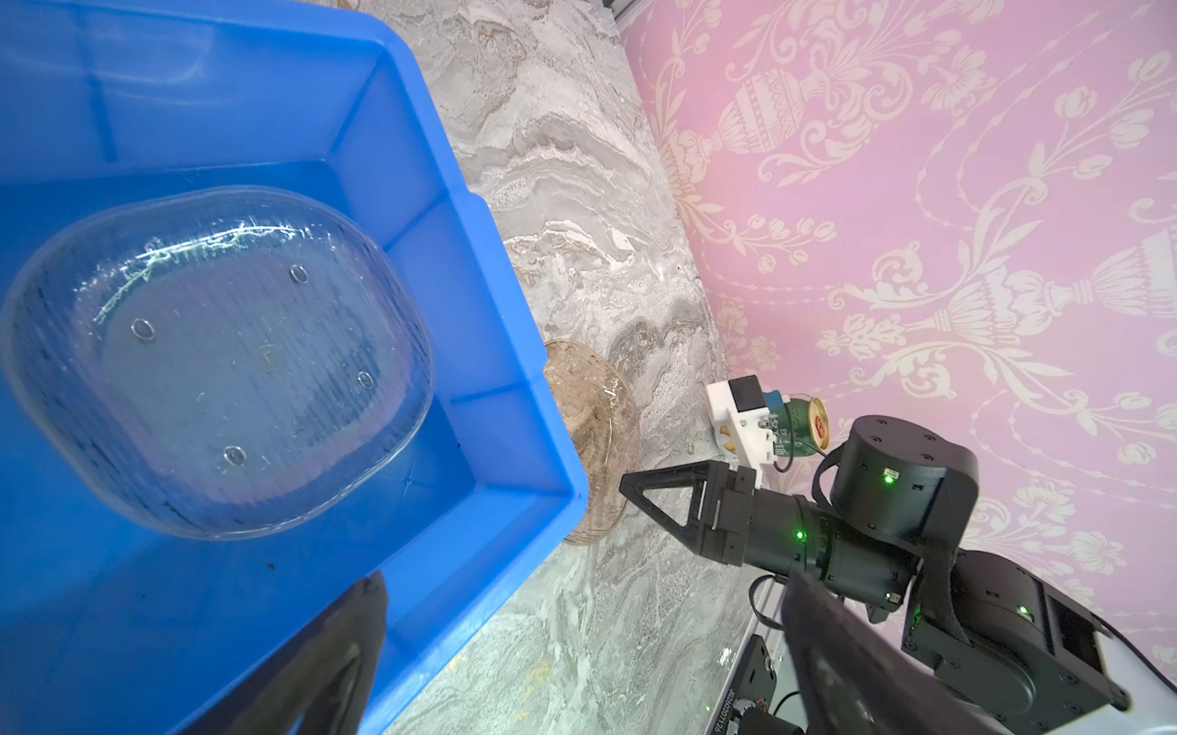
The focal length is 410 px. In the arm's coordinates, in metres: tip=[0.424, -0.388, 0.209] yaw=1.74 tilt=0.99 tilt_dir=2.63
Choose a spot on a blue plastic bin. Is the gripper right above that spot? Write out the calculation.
Blue plastic bin: at (157, 100)
Spot straight below the gripper: (342, 527)
Offset right in the picture ≈ -0.097 m
Offset up in the picture ≈ 0.158 m
Picture right, in the arm's axes = (cos(yaw), sin(yaw)) = (cos(1.74), sin(1.74)) = (-0.168, 0.986)
Picture up, in the arm's axes = (-sin(yaw), cos(yaw)) = (-0.986, -0.168)
Move = offset right × picture right + offset up × picture up = -0.097 × (-0.168, 0.986) + 0.158 × (-0.986, -0.168) = (-0.139, -0.122) m
Goal = tip + move = (0.424, -0.388) + (-0.139, -0.122) = (0.285, -0.510) m
Distance to move = √((-0.139)² + (-0.122)²) = 0.185 m
Lined up (within 0.02 m)? 0.185 ≥ 0.02, so no
